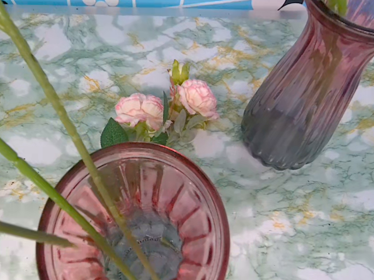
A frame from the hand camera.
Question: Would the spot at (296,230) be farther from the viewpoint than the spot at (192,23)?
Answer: no

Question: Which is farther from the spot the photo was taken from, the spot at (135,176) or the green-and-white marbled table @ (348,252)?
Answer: green-and-white marbled table @ (348,252)

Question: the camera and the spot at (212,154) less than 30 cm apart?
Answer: no

